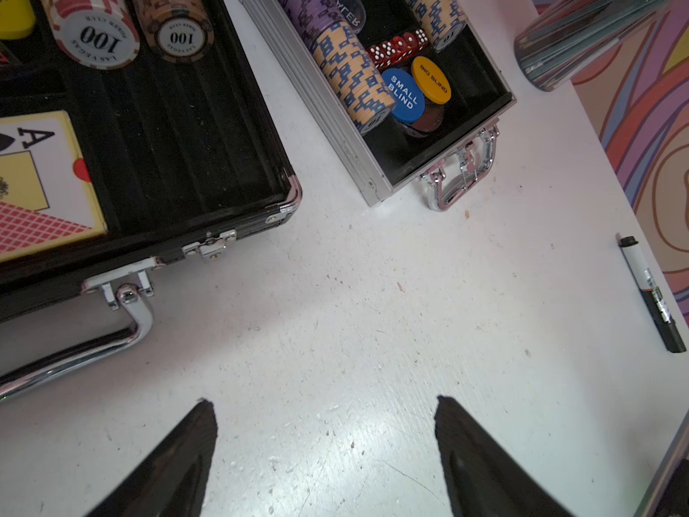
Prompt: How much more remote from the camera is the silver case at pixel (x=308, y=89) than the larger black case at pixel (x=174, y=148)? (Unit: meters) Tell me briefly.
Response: My estimate is 0.05 m.

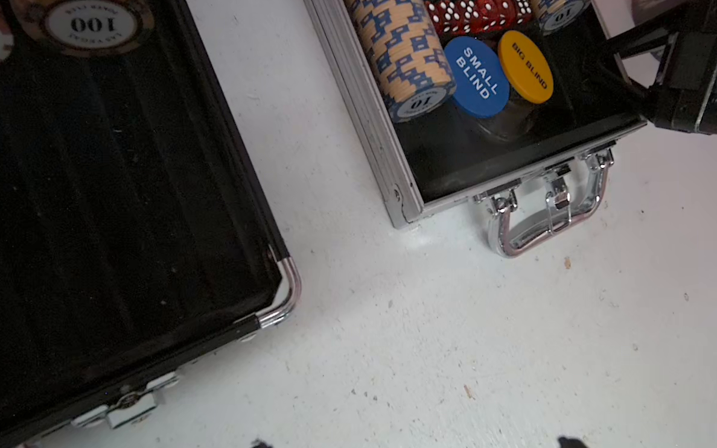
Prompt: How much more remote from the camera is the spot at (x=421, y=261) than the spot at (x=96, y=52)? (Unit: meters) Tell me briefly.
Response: My estimate is 0.04 m.

